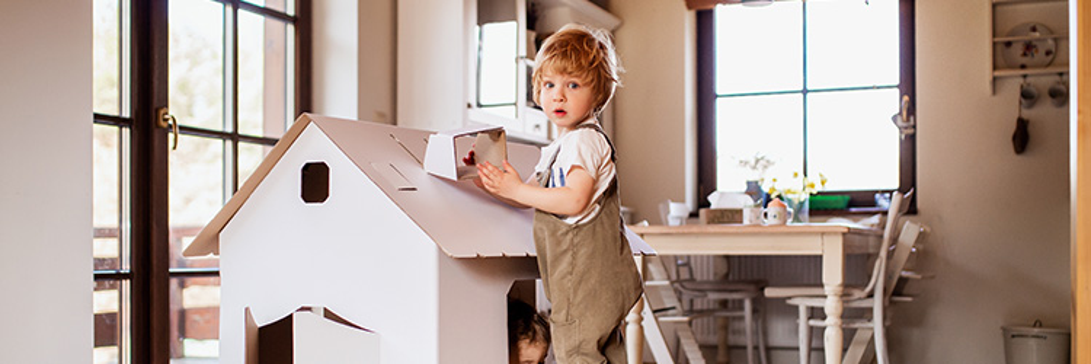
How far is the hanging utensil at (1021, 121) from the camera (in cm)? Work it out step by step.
Endpoints: (1020, 83), (1020, 155)
Physical span ≈ 33.6 cm
Span in the image = 155 - 83 = 72 px
Focal length ≈ 1090 px
Depth = focal length × physical span / span in the image = 1090 × 33.6 / 72 = 508.7 cm
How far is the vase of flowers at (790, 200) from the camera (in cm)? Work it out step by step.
Endpoints: (764, 185), (821, 185)
Physical span ≈ 24.5 cm
Span in the image = 821 - 764 = 57 px
Depth = focal length × physical span / span in the image = 1090 × 24.5 / 57 = 468.5 cm
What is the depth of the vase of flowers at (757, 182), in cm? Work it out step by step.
Endpoints: (759, 152), (759, 205)
Physical span ≈ 26.6 cm
Span in the image = 205 - 152 = 53 px
Depth = focal length × physical span / span in the image = 1090 × 26.6 / 53 = 547.1 cm
